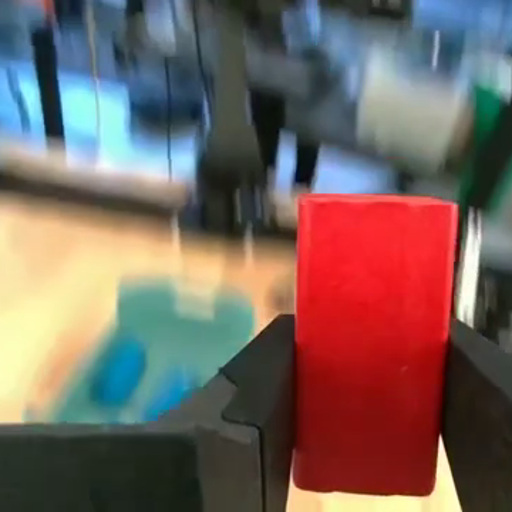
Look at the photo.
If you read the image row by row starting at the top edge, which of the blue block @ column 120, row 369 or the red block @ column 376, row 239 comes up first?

The red block

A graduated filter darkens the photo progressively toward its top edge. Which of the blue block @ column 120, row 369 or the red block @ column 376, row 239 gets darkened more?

The red block

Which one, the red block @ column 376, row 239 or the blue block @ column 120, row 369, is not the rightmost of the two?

The blue block

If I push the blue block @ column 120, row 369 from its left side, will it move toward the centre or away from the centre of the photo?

Toward the centre

